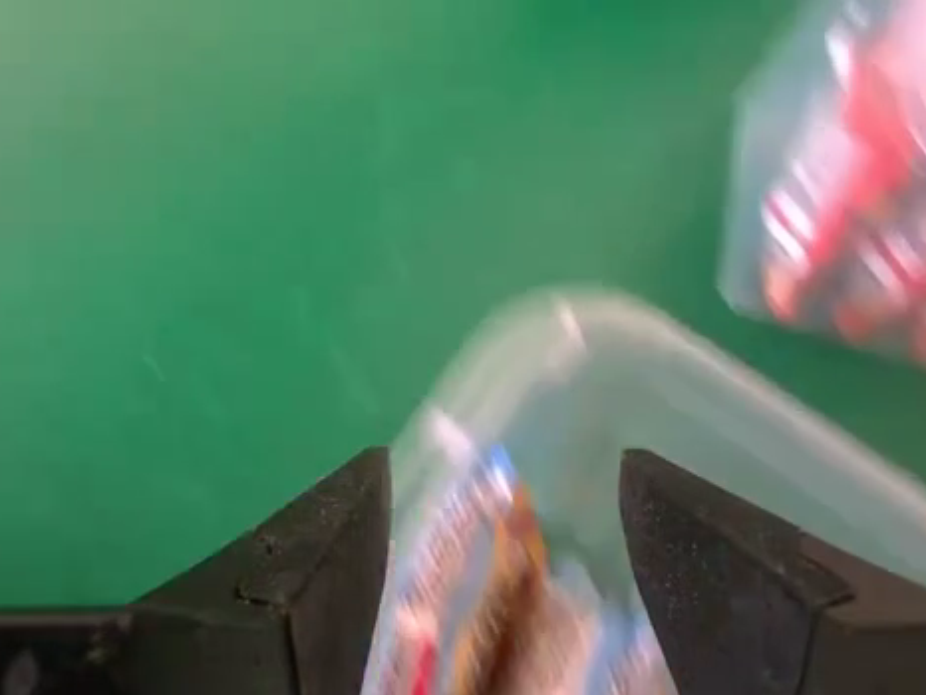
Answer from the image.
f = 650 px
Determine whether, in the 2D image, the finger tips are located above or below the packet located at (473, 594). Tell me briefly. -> The finger tips appear above the packet located at (473, 594) in the 2D image.
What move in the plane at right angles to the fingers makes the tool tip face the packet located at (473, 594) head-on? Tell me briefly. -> Roughly 0.4 centimeters to the left and 5.7 centimeters down.
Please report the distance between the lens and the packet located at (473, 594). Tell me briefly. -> The depth is 16.5 centimeters.
